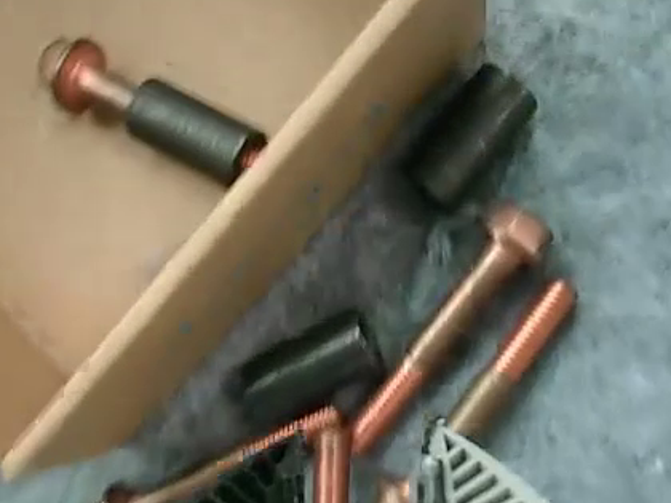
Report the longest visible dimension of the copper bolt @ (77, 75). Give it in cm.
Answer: 2.6 centimetres
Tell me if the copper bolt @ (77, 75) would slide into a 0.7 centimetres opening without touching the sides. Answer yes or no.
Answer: no
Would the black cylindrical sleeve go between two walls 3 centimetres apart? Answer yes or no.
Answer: yes
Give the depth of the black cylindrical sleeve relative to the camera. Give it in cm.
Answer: 19.0 centimetres
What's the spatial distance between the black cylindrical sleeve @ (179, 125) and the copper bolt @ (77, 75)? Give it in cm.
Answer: 3.5 centimetres
